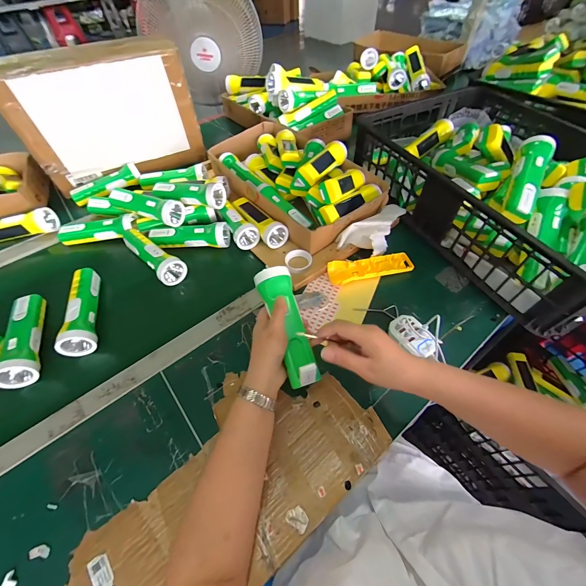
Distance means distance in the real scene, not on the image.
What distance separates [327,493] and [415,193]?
1.857 feet

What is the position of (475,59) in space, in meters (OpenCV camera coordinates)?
(0.810, -1.034, 1.251)

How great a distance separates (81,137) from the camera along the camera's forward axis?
67.1 centimetres

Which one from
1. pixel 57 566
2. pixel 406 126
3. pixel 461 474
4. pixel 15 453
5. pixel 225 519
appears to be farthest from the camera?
pixel 461 474

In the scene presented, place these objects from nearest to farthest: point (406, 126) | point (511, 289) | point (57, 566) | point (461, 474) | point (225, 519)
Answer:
point (225, 519) → point (57, 566) → point (511, 289) → point (406, 126) → point (461, 474)

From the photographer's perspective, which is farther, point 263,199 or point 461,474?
point 461,474

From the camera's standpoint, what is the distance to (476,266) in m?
0.532

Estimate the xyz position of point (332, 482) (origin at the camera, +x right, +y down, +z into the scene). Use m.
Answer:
(0.050, 0.240, 0.357)

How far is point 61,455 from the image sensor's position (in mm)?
385

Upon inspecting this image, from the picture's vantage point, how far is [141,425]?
404 millimetres

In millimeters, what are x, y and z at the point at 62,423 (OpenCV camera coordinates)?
(-335, 189, 410)

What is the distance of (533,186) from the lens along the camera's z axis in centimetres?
46.0

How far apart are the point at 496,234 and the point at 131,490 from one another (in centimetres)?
65.8

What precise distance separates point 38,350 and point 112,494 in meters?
0.268

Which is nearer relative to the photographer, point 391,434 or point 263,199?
point 391,434

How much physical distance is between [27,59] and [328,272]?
2.597ft

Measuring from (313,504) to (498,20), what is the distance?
6.486 feet

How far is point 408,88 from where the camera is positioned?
0.912 metres

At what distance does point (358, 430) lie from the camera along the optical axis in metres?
0.389

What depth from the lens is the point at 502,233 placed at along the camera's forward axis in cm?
45.7

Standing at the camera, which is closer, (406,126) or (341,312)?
(341,312)

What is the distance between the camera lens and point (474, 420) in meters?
0.306

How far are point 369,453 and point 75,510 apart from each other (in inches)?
14.80
